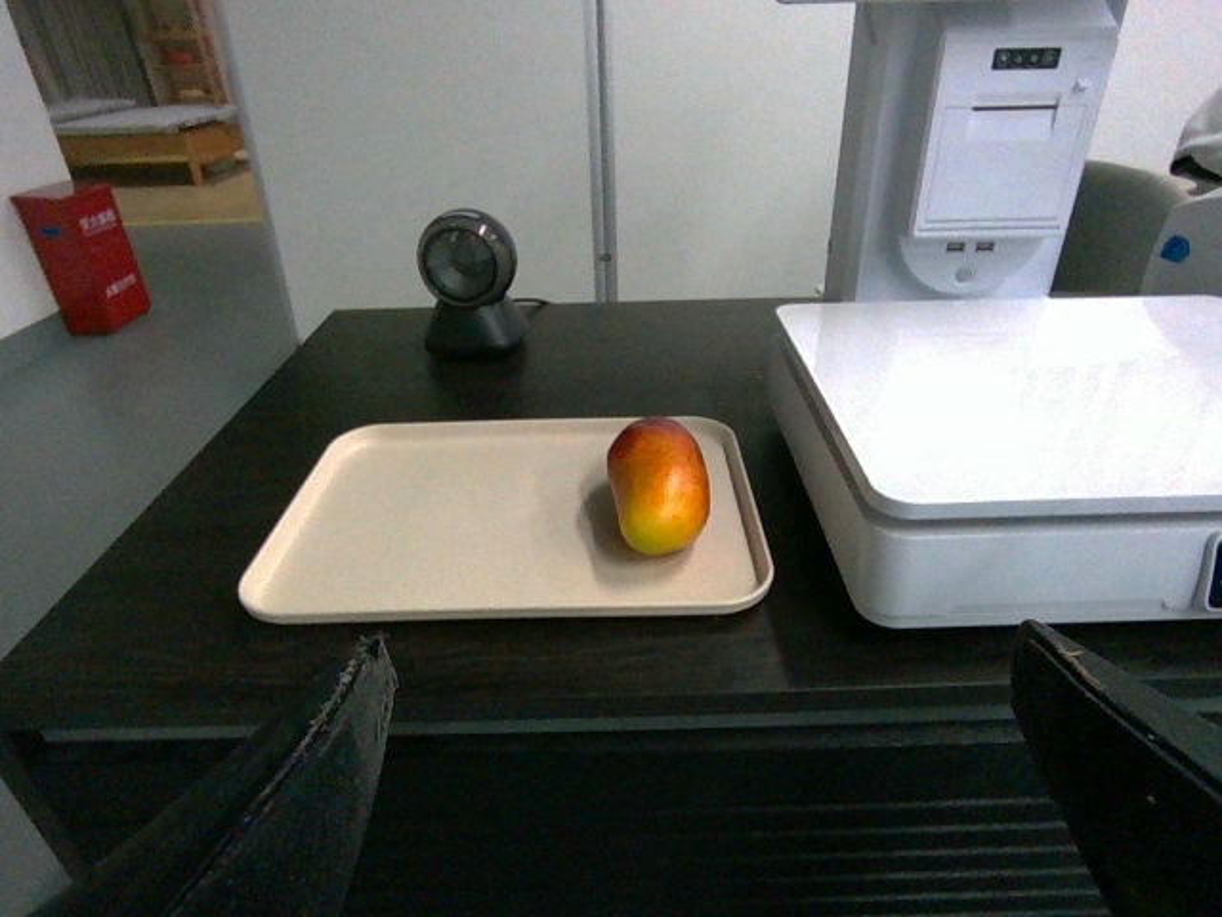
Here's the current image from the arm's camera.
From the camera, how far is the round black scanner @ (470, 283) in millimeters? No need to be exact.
719 mm
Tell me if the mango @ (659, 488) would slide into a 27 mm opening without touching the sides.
no
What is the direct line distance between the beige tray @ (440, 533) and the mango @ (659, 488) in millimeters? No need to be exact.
147 mm
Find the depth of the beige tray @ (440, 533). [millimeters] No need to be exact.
485 mm
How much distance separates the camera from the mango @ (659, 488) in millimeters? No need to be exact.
438 mm
